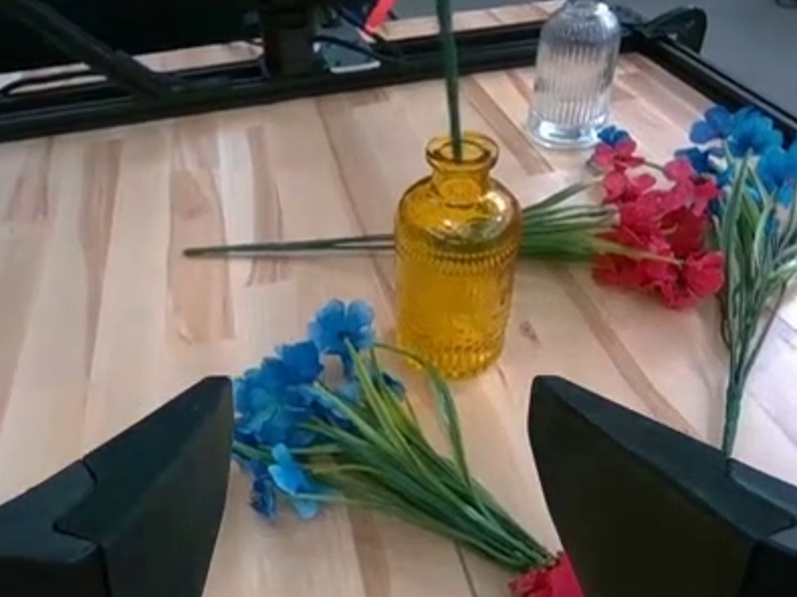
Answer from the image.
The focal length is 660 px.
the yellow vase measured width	6.0 cm
